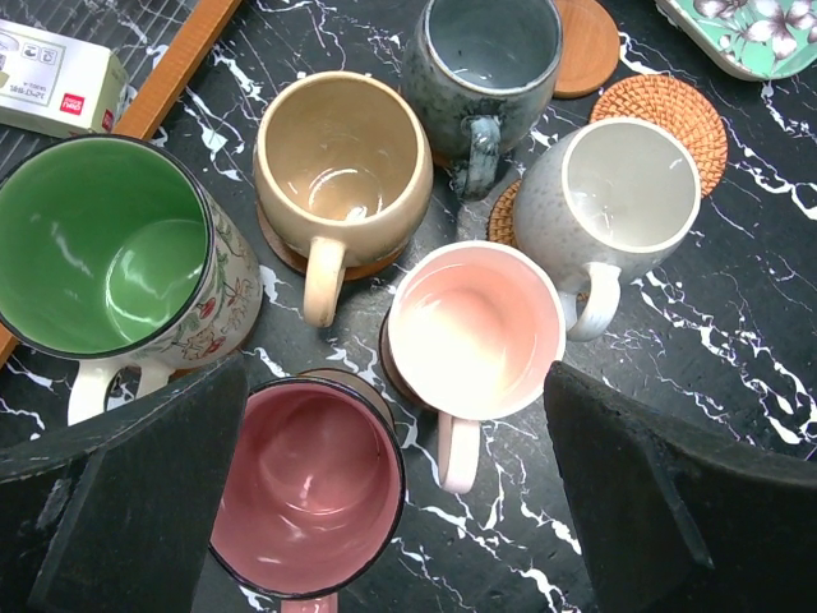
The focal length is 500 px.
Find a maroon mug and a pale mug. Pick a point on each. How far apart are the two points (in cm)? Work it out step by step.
Maroon mug: pixel (310, 507), depth ≈ 30.8 cm
Pale mug: pixel (608, 201), depth ≈ 32.2 cm
Offset in the image plane ≈ 27.0 cm
Depth offset = 32.2 - 30.8 = 1.4 cm
Straight-line distance = √(offset in the image plane² + depth offset²) = √(27.0² + 1.4²) = 27.0 cm
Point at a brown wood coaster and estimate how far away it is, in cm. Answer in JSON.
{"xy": [591, 45], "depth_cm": 37.7}
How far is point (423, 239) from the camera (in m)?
0.350
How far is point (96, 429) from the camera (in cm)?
9.1
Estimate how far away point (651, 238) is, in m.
0.288
